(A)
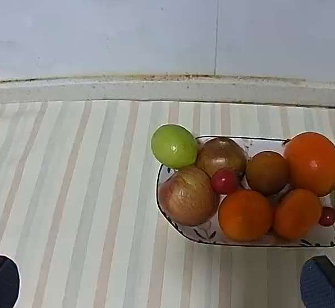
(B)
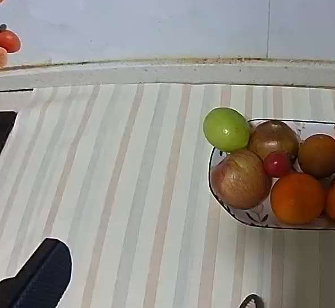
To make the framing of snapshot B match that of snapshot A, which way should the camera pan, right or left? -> Right
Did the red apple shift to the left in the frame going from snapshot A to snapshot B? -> No
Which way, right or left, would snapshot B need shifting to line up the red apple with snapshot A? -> Left
